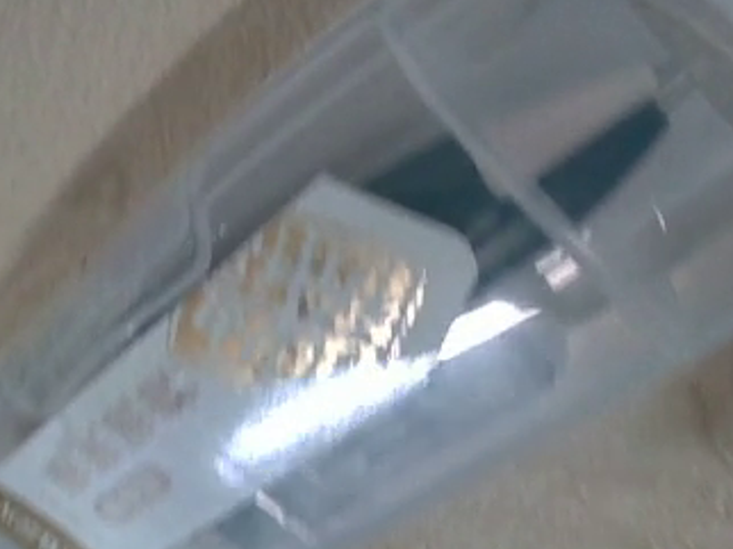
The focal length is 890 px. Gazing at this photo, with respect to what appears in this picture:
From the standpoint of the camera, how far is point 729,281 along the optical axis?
3.76 inches

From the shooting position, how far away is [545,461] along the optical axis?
0.112 meters

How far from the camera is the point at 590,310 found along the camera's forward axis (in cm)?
9.9

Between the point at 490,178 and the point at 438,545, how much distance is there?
0.057 meters

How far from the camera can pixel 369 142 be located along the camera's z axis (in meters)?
0.092

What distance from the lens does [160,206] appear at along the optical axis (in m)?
0.100

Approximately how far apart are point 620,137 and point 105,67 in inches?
2.09

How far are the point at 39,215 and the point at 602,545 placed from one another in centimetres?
8.4

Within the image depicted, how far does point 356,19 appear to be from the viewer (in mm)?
87

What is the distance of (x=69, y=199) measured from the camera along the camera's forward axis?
0.103 m

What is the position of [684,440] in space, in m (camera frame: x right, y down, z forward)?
(0.037, 0.020, 0.107)

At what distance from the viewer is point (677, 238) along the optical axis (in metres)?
0.094

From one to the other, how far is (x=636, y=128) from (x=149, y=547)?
0.074 meters

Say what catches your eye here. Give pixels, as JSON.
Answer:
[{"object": "small clear oblong case", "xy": [410, 253]}]

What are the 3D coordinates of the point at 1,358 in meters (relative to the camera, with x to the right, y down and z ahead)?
(-0.050, 0.012, 0.118)

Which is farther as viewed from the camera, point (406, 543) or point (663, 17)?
point (406, 543)

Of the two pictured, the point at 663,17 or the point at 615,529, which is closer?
the point at 663,17
